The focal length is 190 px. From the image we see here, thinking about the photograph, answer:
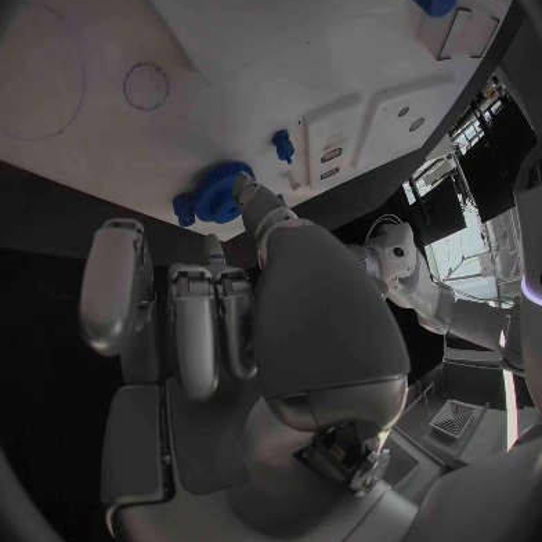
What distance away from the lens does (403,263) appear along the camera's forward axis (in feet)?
0.934

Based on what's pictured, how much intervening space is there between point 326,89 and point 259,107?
0.050 metres

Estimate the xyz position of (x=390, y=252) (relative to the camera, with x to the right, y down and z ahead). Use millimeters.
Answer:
(210, -22, 286)

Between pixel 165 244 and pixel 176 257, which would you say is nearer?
pixel 165 244

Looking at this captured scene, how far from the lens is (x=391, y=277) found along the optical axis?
312mm

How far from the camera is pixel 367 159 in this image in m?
0.210

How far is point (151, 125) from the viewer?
0.077 meters

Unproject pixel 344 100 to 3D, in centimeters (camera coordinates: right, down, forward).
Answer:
(5.9, -10.3, 11.1)

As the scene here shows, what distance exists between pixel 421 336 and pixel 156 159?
1761 mm

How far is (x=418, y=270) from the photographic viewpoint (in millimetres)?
318

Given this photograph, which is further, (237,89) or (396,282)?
(396,282)

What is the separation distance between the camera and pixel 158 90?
0.062 m

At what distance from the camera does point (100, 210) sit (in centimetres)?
11.5

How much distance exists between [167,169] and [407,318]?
1.656 m

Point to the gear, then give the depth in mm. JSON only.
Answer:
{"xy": [216, 192], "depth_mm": 142}

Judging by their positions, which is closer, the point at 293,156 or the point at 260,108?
the point at 260,108

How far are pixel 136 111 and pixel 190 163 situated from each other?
0.056 meters

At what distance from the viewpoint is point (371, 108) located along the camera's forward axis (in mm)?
123
